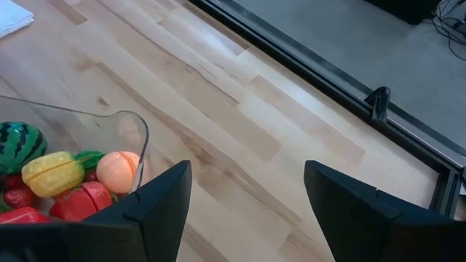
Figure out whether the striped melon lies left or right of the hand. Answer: Left.
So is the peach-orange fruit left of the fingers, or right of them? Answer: Left.
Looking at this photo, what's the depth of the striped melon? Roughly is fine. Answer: Around 26 cm.
